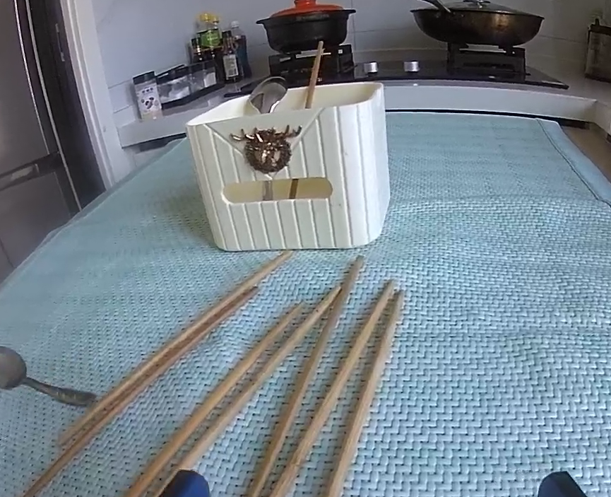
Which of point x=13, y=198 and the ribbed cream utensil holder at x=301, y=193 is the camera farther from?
point x=13, y=198
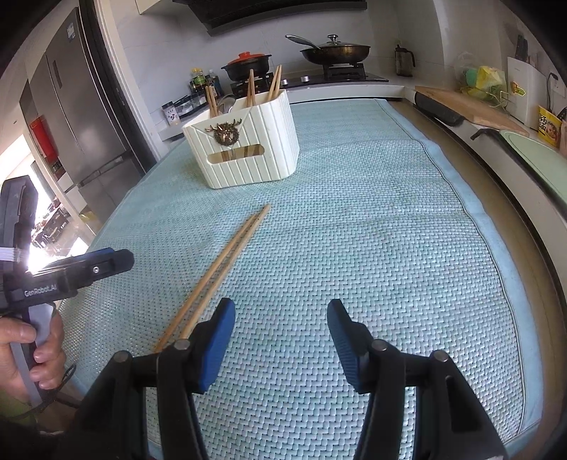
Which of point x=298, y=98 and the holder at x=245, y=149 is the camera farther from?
point x=298, y=98
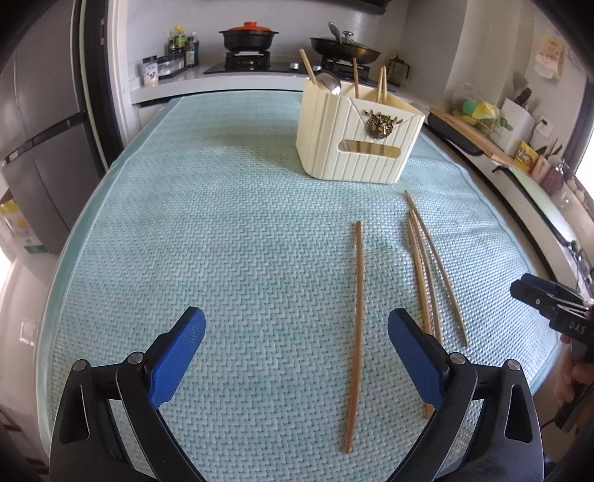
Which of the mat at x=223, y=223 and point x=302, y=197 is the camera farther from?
point x=302, y=197
